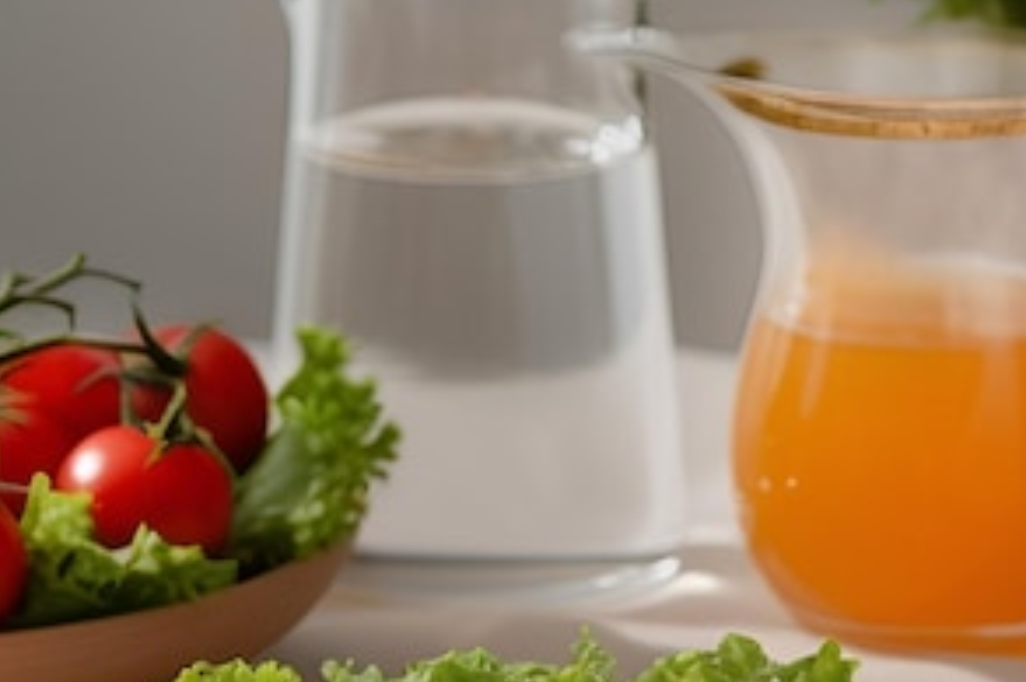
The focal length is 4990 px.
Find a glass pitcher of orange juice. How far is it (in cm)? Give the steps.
Position in the image: (919, 309)
Opposite edges: (912, 645), (933, 29)
Size in the image = sqrt((933 - 912)**2 + (645 - 29)**2) = 616 px
Actual size ~ 15.0 cm
Depth = focal length * actual size / size in the image = 4990 * 15.0 / 616 = 121.5 cm
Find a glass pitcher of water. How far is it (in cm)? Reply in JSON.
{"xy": [484, 236], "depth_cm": 124.8}
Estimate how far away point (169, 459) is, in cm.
115.5
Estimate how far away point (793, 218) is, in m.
1.224
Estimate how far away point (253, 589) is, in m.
1.152
